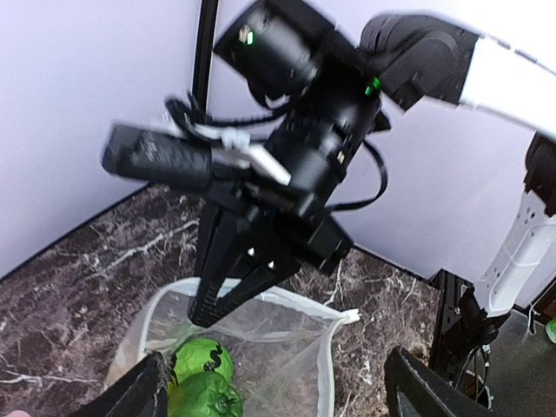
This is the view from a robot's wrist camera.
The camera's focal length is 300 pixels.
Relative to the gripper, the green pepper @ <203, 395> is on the left.
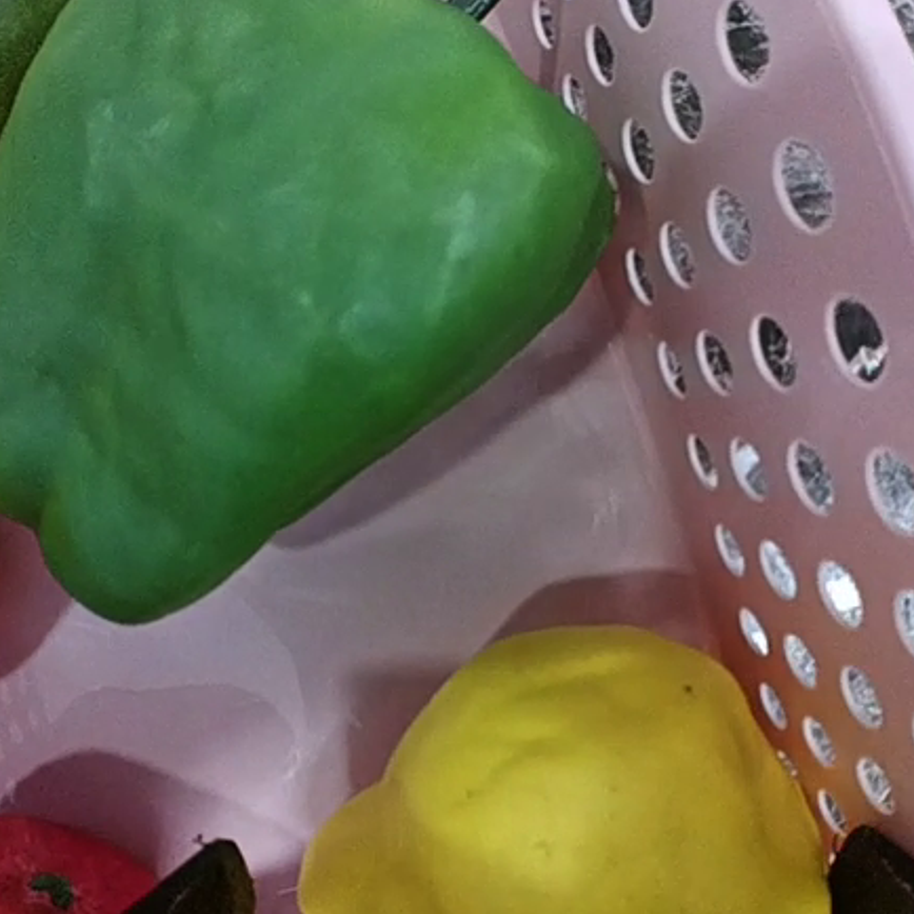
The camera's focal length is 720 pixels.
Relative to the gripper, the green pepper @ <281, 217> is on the left.
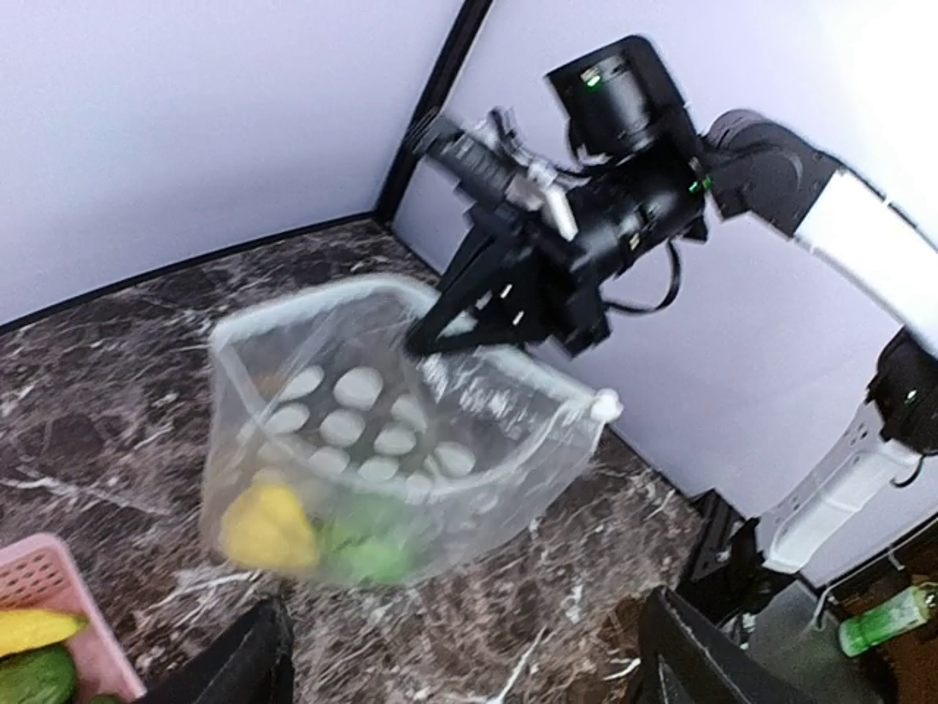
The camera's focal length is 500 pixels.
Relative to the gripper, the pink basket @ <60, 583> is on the left.
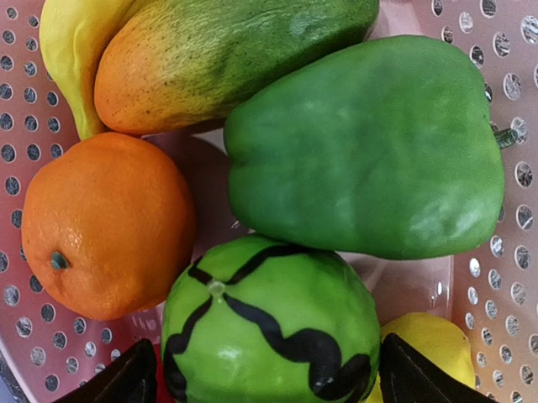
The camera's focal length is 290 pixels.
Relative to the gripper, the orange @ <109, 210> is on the left.
